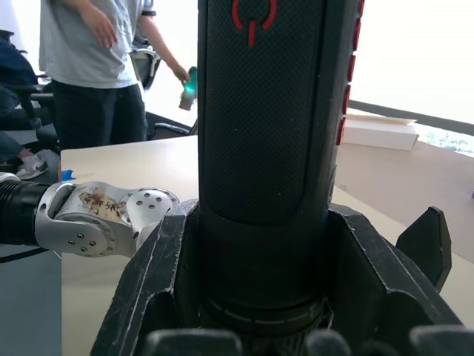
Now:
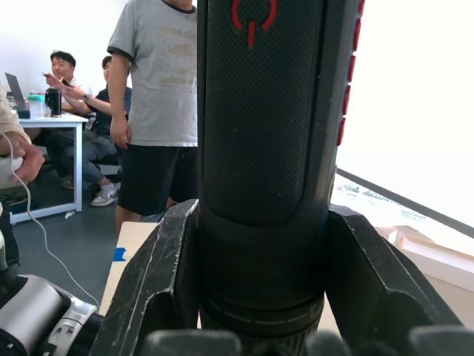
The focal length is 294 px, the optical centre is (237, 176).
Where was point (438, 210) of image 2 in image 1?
[365, 98]
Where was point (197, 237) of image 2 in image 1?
on the gripper
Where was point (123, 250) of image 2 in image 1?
[70, 171]
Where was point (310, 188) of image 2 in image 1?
on the gripper
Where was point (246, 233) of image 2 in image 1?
on the gripper
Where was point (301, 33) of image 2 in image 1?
on the gripper
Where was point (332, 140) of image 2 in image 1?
on the gripper
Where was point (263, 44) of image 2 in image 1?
on the gripper
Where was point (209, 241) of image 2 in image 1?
on the gripper
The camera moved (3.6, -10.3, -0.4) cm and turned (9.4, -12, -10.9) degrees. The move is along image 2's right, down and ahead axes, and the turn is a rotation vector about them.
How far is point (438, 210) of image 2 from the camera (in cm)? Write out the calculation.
Same point in image 1: (365, 98)
Lens distortion: small
Without the rotation = (365, 98) rotated by (-9.4, 12, 10.9) degrees = (452, 175)
Disparity in y = 175 - 210 = -35 px
Pixels from centre = 175 - 176 = -1 px
Depth = (focal length * move down - pixels from centre * move ahead) / disparity = (294 * (-10.3) - (-1) * (-0.4)) / (-35) = (-3028.2 - 0.4) / (-35) = -3028.6 / (-35) = 86.5 cm
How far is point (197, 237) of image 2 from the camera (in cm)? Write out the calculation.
Same point in image 1: it moves with the camera, so can't triangulate
Estimated depth ≈ 8.0 cm
